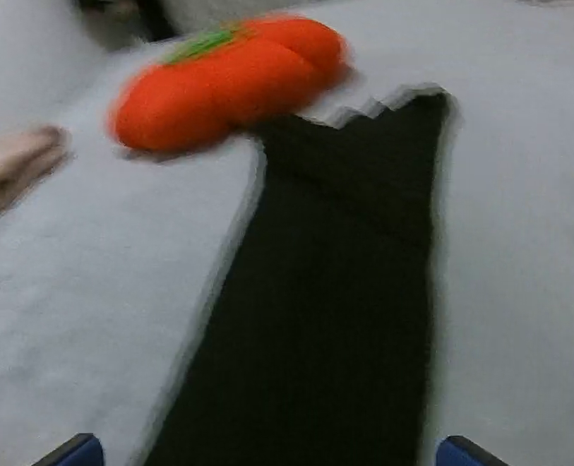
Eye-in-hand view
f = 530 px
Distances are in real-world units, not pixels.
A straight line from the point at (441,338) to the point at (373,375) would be five centimetres long.
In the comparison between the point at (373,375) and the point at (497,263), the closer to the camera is the point at (373,375).
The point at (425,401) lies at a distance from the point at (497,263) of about twelve centimetres.
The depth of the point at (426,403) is twenty-five centimetres.
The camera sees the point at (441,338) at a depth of twenty-nine centimetres.
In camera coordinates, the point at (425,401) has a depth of twenty-six centimetres.
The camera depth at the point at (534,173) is forty-one centimetres.
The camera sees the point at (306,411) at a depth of twenty-seven centimetres.
